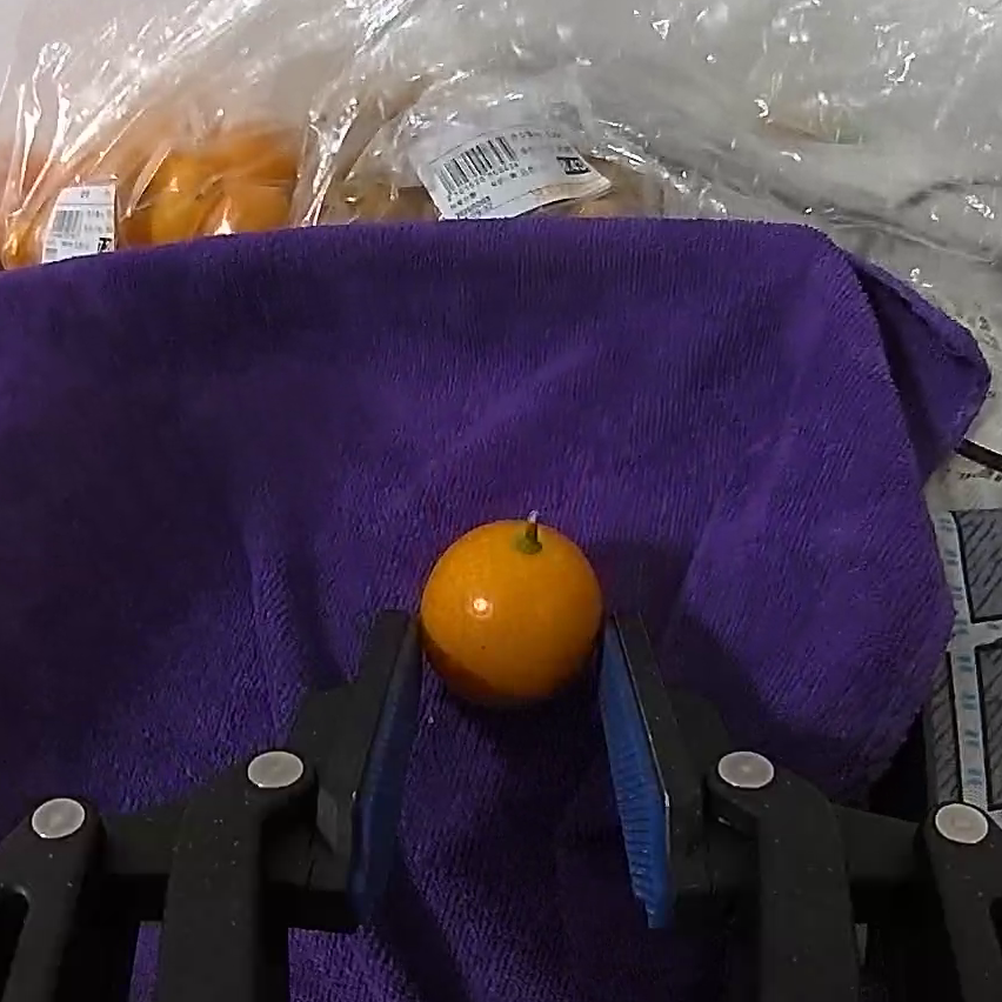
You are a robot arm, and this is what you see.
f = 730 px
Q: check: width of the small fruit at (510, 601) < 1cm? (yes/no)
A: No
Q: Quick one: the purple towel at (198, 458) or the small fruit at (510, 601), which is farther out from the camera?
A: The purple towel
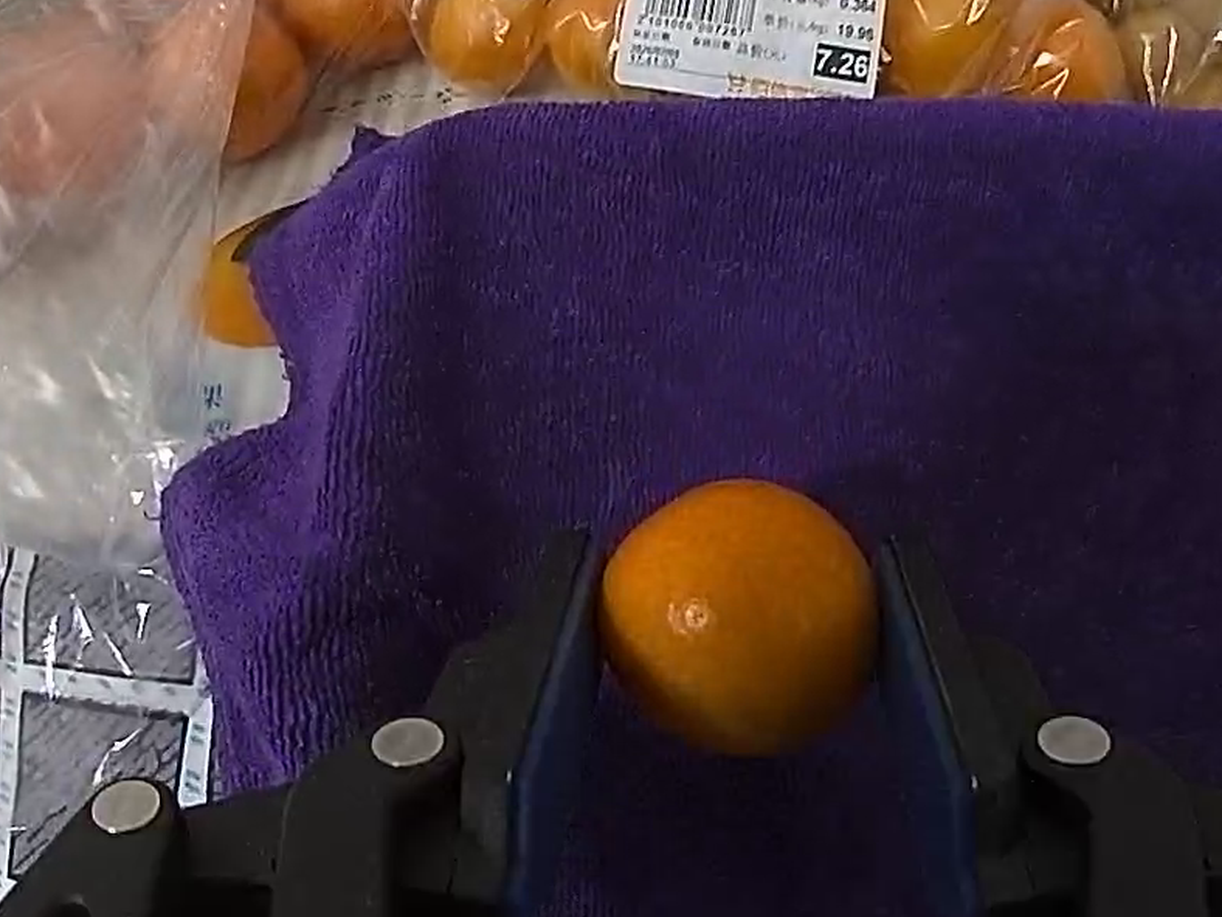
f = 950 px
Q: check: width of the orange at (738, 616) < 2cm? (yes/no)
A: No
